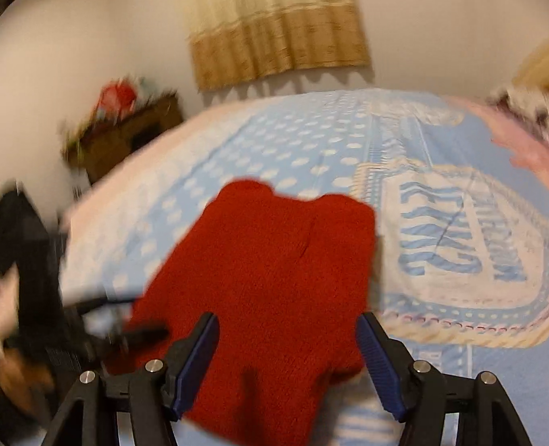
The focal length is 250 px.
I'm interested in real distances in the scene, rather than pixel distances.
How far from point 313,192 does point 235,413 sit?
0.285 meters

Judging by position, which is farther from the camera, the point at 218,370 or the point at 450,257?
the point at 450,257

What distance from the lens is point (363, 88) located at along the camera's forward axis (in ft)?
5.422

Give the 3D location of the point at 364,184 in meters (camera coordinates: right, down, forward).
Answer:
(0.126, -0.056, 0.335)

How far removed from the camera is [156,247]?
332mm

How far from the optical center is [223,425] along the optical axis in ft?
0.378

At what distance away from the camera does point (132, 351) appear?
15.1 centimetres

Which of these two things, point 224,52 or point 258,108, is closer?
point 258,108

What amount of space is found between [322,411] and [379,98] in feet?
3.212

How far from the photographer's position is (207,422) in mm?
119

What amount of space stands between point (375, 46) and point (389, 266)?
191.7cm

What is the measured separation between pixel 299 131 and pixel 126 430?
0.637 meters

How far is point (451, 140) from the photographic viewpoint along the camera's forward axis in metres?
0.419

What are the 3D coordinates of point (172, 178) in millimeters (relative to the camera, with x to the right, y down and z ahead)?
(-234, -106, 536)

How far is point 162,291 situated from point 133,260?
0.155 metres

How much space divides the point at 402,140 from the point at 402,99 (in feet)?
1.638

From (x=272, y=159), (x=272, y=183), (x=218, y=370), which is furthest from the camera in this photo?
(x=272, y=159)

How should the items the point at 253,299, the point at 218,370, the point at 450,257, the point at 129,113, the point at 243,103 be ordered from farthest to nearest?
the point at 129,113
the point at 243,103
the point at 450,257
the point at 253,299
the point at 218,370

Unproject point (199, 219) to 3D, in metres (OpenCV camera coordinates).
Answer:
(-0.085, -0.005, 0.277)

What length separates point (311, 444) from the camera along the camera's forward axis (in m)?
0.110

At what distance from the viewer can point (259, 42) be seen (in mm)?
1595

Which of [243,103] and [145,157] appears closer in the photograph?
[145,157]

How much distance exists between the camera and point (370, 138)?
46.8 cm
